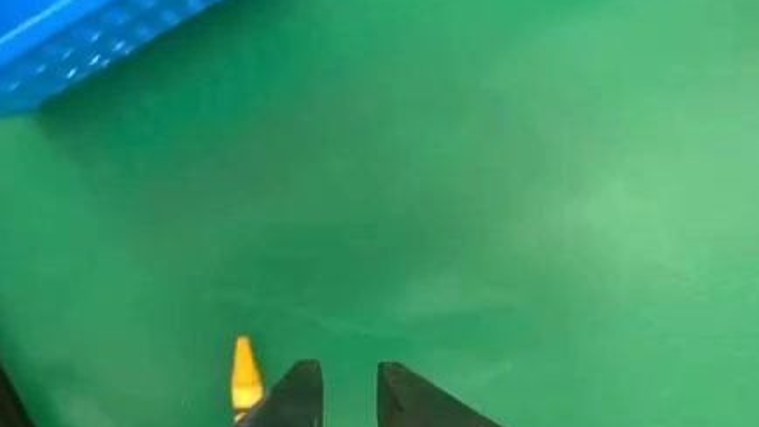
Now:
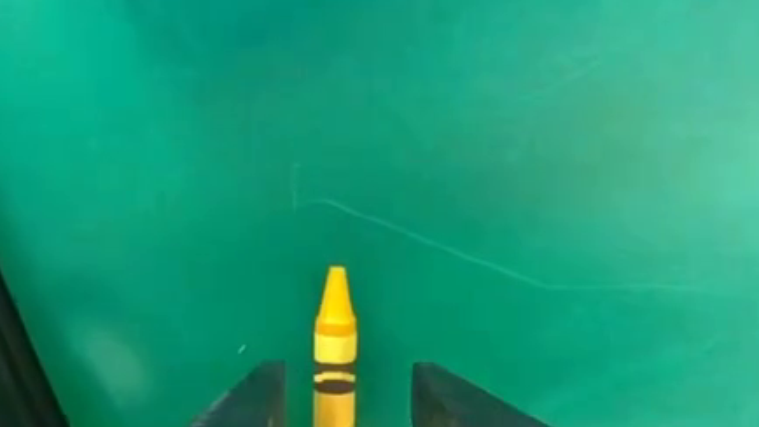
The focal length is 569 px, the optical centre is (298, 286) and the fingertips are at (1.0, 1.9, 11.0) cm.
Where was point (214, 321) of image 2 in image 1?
[161, 385]
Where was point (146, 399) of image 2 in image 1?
out of view
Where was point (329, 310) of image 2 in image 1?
[240, 368]
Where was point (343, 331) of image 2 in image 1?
[247, 384]
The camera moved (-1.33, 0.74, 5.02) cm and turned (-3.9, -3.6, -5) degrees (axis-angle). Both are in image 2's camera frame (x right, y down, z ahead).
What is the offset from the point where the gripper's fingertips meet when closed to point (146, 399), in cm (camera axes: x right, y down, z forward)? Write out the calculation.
In image 1: out of view, so can't triangulate
Estimated depth ≈ 12.9 cm
Right of the camera = (x - centre x) * depth / focal length = (146 - 298) * 12.9 / 569 = -3.4 cm
Down from the camera = (y - centre y) * depth / focal length = (399 - 286) * 12.9 / 569 = 2.6 cm
From the fingertips = (right, down, depth) - fingertips = (-3.4, 2.6, 12.9) - (1.0, 1.9, 11.0) = (-4.4, 0.7, 1.9) cm
Is that point where the fingertips would close? no
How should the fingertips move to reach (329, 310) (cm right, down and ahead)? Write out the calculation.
In image 1: (240, 368)
Lens distortion: small
With the camera's turn undone = (240, 368) rotated by (3.9, 3.6, 5) degrees = (271, 325)
Shift in x = 271 - 329 = -58 px
Pixels from centre = 271 - 298 = -27 px
Depth = (focal length * move right - pixels from centre * move ahead) / shift = (569 * (-1.33) - (-27) * 5.02) / (-58) = (-756.77 - (-135.54)) / (-58) = -621.23 / (-58) = 10.7 cm
Right of the camera = (x - centre x) * depth / focal length = (329 - 298) * 10.7 / 569 = 0.6 cm
Down from the camera = (y - centre y) * depth / focal length = (310 - 286) * 10.7 / 569 = 0.5 cm
From the fingertips = (right, down, depth) - fingertips = (0.6, 0.5, 10.7) - (1.0, 1.9, 11.0) = (-0.4, -1.4, -0.3) cm
Is that point where the fingertips would close? maybe
